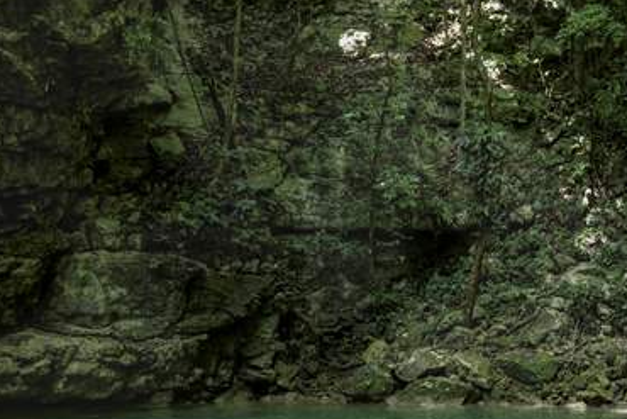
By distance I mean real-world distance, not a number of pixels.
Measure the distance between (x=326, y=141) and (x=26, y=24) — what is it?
272 inches

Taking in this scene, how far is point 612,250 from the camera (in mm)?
15755

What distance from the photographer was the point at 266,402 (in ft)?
49.1

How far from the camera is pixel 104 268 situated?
14.4m

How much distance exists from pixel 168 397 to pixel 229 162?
5.23 meters

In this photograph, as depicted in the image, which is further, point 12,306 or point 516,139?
point 516,139

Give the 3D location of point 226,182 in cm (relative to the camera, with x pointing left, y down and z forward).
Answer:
(185, -58, 1649)

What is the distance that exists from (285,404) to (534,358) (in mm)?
4865

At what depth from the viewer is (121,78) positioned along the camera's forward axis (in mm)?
15338

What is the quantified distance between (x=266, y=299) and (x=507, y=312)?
5.07 m

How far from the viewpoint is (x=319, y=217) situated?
17056mm

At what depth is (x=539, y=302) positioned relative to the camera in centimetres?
1534

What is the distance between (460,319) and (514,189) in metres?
3.76

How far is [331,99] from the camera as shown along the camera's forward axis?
18.6 metres

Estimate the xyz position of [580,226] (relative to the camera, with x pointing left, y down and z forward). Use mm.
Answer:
(-6232, 396, 17191)

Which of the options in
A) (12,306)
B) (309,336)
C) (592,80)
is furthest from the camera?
(592,80)

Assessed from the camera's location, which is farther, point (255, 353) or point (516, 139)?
point (516, 139)

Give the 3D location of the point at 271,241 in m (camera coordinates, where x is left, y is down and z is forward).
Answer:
(0.88, 0.70, 16.54)

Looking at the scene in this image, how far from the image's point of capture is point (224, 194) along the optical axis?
16177 mm

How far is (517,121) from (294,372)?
8851 mm

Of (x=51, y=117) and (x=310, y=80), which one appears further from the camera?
(x=310, y=80)

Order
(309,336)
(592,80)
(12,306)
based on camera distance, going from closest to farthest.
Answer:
(12,306)
(309,336)
(592,80)

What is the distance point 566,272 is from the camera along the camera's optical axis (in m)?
15.9
